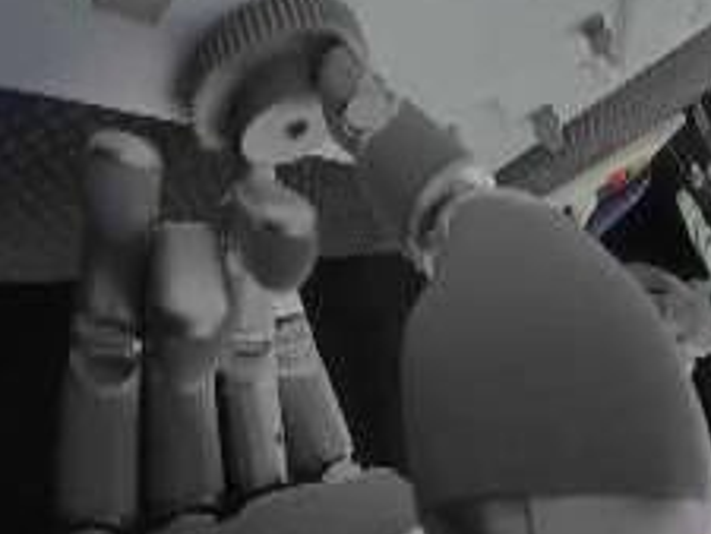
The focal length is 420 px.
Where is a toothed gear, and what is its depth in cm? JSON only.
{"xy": [285, 33], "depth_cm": 10.7}
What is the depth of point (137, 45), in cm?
9.8
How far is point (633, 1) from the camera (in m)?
0.173
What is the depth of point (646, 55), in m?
0.245
